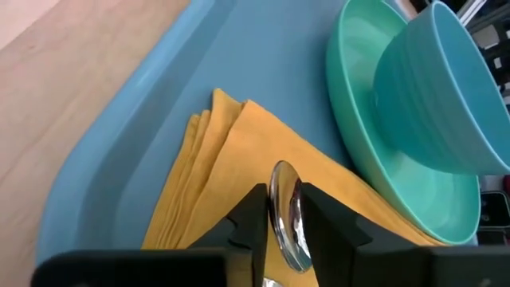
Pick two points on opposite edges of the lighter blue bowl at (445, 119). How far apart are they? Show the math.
True size ≈ 12.3 cm
Edges: (401, 32), (471, 173)
Size in pixels = √((471 − 401)² + (173 − 32)²) = 157 px
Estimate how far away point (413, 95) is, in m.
0.189
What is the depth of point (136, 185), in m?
0.110
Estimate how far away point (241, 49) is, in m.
0.179
